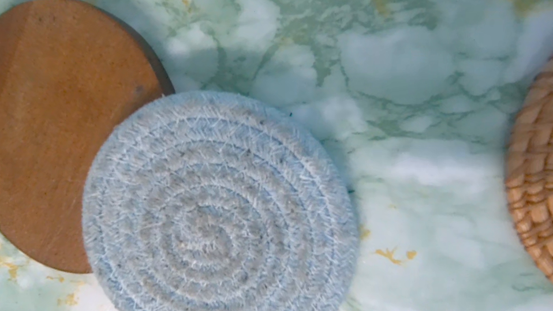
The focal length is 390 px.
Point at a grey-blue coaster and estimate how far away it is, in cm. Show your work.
Pixel: (217, 225)
Opposite edges: (82, 200), (358, 247)
Size in pixels = sqrt((358 - 82)^2 + (247 - 200)^2) = 280 px
True size ≈ 10.7 cm
Depth = focal length * true size / size in pixels = 390 * 10.7 / 280 = 14.9 cm
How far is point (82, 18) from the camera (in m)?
0.150
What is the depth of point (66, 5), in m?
0.150
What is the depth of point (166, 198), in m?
0.150
